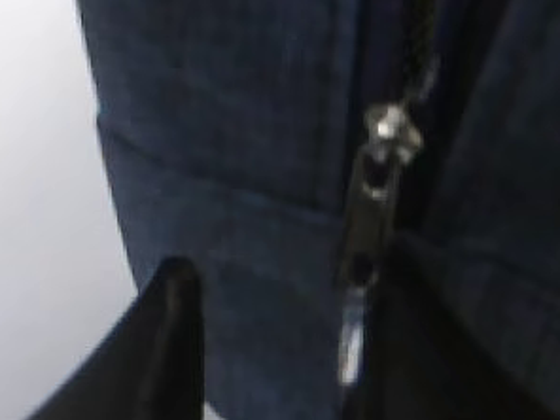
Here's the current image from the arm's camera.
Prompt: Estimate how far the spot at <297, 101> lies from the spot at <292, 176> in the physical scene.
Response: Approx. 1.2 centimetres.

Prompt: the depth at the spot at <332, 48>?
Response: Approx. 9.5 centimetres.

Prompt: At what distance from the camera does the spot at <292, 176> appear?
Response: Approx. 11.2 centimetres.

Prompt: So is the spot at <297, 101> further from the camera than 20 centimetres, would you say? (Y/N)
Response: N.

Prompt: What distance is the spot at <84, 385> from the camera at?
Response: Approx. 9.0 centimetres.

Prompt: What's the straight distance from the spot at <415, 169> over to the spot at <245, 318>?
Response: Approx. 4.7 centimetres.

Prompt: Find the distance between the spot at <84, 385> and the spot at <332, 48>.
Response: Approx. 4.1 centimetres.

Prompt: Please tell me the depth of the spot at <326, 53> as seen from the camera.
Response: Approx. 9.6 centimetres.

